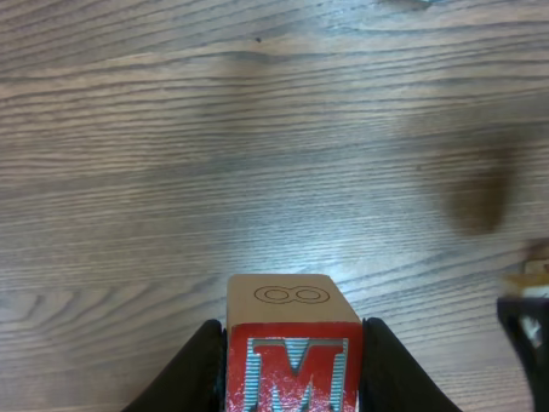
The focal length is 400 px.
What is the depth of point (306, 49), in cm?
24.2
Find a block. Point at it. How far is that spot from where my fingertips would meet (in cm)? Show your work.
Where the fingertips would meet: pixel (282, 341), depth ≈ 9.5 cm
Block: pixel (293, 326), depth ≈ 8.4 cm
Forward = object depth − fingertip depth = 8.4 − 9.5 = -1.1 cm
Right of the fingertips ≈ 0.3 cm
Down from the fingertips ≈ -0.7 cm
Distance = √(forward² + right² + down²) = √((-1.1)² + 0.3² + (-0.7)²) = 1.3 cm
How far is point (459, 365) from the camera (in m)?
0.335
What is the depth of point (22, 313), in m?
0.319
